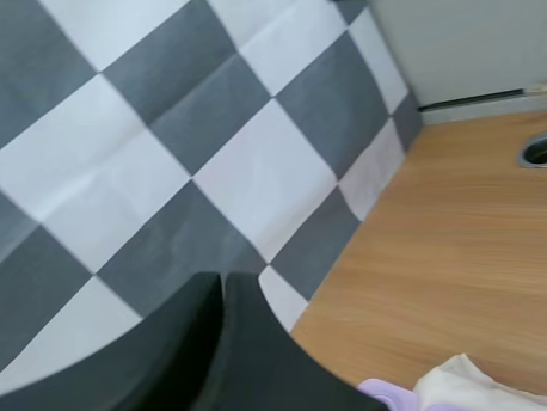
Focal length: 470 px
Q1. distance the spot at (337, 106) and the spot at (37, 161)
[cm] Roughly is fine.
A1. 44 centimetres or so.

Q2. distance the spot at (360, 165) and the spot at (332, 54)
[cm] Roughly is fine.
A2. 18 centimetres or so.

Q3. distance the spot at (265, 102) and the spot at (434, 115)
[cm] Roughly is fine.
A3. 30 centimetres or so.

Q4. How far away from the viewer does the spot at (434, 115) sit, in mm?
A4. The camera is 756 millimetres from the spot at (434, 115).

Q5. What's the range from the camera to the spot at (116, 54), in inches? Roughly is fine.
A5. Maybe 20 inches.

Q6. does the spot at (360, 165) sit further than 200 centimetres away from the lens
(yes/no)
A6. No

